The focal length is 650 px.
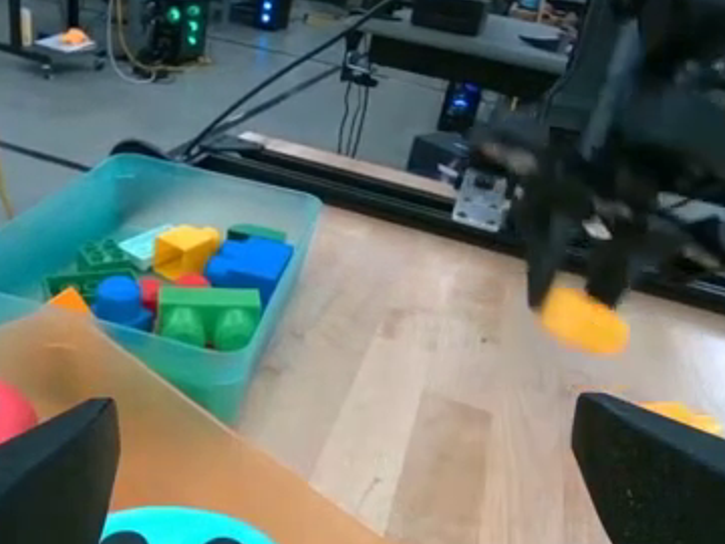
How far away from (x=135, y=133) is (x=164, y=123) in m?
0.244

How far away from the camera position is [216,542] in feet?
0.697

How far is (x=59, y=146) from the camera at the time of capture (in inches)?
113.64

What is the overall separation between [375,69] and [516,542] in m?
0.914

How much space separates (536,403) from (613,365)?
0.108 metres

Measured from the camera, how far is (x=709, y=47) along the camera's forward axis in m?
0.358

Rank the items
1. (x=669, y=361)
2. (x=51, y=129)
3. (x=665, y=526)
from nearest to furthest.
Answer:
(x=665, y=526)
(x=669, y=361)
(x=51, y=129)

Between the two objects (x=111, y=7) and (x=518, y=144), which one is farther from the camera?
(x=111, y=7)

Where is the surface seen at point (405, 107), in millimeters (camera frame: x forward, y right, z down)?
(4181, 252, -1018)

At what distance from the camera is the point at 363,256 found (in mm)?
623

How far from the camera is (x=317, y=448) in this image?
38.3 centimetres

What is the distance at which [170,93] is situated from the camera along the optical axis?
12.971ft

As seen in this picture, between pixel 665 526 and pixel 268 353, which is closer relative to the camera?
pixel 665 526

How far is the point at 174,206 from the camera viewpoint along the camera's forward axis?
0.563 metres

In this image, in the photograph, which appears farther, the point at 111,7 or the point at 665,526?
the point at 111,7

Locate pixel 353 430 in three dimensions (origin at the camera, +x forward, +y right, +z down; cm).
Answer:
(40.3, -0.7, 9.8)

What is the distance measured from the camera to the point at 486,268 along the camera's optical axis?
657 millimetres

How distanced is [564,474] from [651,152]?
0.195 m

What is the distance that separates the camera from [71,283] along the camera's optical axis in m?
0.441

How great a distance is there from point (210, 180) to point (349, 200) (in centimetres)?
20.2

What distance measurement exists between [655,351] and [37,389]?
0.490 meters

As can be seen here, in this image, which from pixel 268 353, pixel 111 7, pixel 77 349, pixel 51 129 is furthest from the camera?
pixel 111 7

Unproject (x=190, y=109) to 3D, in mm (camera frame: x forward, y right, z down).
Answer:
(3742, -1007, -941)
